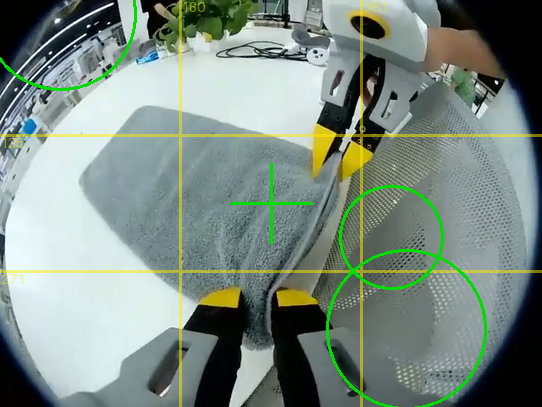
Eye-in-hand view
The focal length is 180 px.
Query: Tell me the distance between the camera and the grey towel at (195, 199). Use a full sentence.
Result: Relative to the camera, the grey towel at (195, 199) sits at a depth of 15.7 centimeters.
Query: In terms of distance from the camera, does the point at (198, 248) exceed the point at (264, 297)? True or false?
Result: True.
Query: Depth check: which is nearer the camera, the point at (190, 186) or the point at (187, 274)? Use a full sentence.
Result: Between the point at (190, 186) and the point at (187, 274), the one more in the foreground is the point at (187, 274).
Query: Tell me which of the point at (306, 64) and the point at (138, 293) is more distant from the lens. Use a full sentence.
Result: When the point at (306, 64) and the point at (138, 293) are compared by camera distance, the farther is the point at (306, 64).
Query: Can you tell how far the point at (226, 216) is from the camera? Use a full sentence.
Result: The image puts the point at (226, 216) at a depth of 14.1 centimeters.
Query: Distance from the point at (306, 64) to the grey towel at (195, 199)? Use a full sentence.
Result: From the grey towel at (195, 199) to the point at (306, 64) it is 49.8 centimeters.
